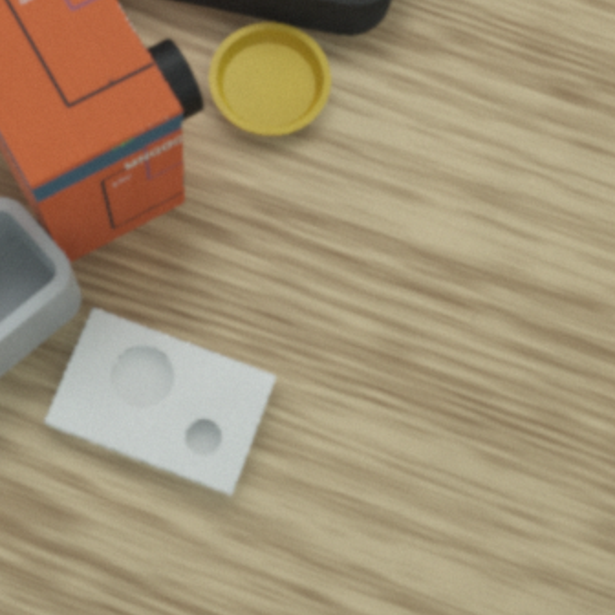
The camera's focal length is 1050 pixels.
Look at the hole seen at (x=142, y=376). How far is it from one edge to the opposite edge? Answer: 28mm
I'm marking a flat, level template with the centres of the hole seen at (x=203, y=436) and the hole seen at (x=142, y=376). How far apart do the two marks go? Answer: 38mm
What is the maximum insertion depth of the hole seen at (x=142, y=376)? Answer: 5mm
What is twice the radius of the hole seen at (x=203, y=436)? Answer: 16mm
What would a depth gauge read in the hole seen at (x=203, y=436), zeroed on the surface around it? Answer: 8mm
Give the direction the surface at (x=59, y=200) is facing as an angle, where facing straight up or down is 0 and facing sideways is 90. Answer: 90 degrees
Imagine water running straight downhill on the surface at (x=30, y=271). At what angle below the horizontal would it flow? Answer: 0 degrees
